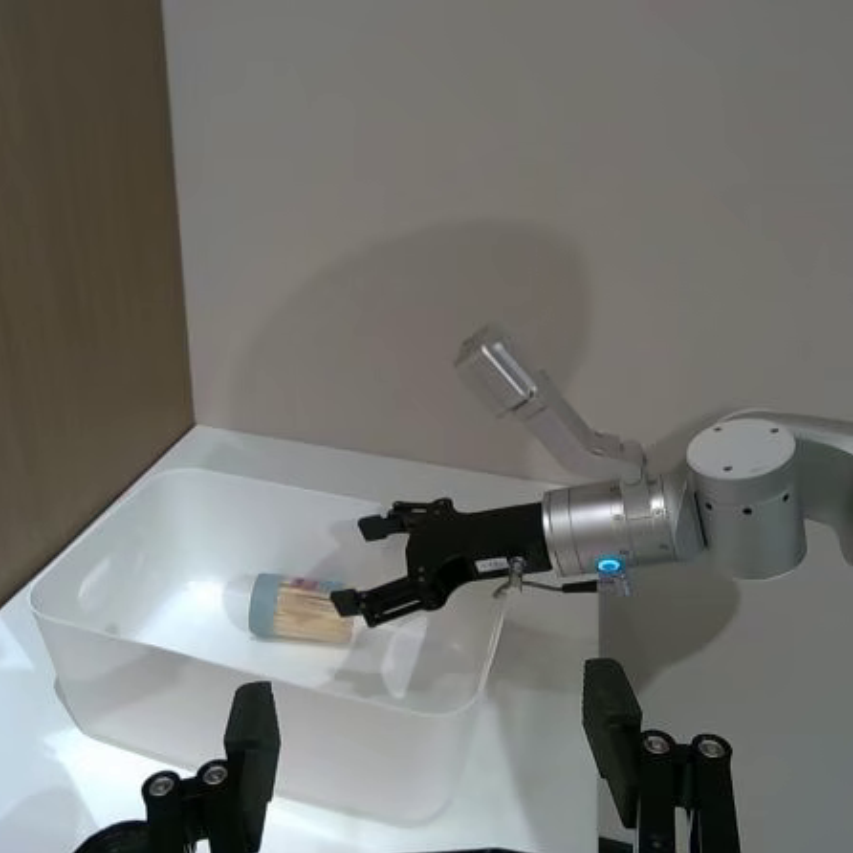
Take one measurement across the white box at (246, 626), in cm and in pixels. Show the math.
Physical size ≈ 33.0 cm
Endpoints: (44, 572), (482, 690)
Size in the image = √((482 − 44)² + (690 − 572)²) = 454 px
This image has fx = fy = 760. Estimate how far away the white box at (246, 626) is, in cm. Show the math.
Distance = focal length × physical size ÷ size in the image = 760 × 33.0 ÷ 454 = 55.2 cm
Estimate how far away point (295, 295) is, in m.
0.841
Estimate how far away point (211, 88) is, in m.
0.758
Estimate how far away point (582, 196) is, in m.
0.725
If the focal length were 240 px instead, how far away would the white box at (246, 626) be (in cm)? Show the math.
Distance = focal length × physical size ÷ size in the image = 240 × 33.0 ÷ 454 = 17.4 cm
